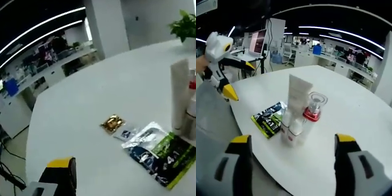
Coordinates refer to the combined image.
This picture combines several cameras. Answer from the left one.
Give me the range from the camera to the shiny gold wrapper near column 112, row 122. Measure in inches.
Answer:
14.8 inches.
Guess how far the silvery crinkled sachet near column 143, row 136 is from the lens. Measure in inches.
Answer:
11.1 inches.
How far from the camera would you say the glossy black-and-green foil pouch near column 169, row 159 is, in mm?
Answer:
196 millimetres.
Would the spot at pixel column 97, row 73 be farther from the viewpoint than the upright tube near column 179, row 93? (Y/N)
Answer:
Y.
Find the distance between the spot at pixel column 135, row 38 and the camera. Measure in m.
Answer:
2.977 metres.
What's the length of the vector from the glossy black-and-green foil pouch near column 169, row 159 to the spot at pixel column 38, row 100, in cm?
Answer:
97.5 centimetres.
